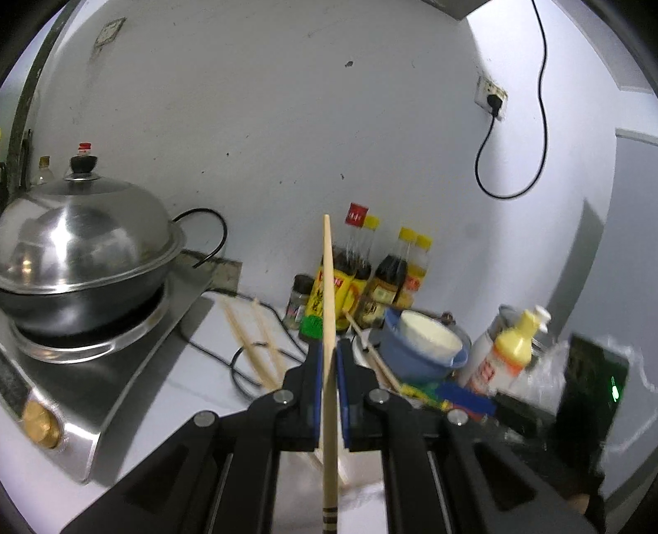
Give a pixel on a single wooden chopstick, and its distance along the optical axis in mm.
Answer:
(327, 288), 165 mm

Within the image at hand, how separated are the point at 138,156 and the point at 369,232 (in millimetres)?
525

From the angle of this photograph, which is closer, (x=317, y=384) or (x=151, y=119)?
(x=317, y=384)

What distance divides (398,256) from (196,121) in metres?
0.490

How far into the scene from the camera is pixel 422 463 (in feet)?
0.149

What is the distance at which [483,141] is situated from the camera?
0.454 meters

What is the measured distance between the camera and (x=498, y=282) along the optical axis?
1.923 feet

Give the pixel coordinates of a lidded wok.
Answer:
[80, 246]

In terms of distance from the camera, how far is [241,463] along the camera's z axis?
0.046 m

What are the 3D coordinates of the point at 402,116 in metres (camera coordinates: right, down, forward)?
(0.148, -0.306, 0.434)

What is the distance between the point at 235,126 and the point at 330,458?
518mm

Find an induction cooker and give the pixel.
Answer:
(121, 370)

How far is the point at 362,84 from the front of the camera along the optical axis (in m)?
0.405

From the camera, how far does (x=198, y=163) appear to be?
432 millimetres

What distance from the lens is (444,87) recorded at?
1.338 ft

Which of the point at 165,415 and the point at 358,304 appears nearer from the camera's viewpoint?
the point at 165,415

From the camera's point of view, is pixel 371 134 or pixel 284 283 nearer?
pixel 371 134

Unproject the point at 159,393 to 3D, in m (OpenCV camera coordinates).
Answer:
(-0.220, 0.160, 0.245)

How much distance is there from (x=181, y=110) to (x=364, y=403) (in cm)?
57.4

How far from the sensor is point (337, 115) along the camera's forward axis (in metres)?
0.427
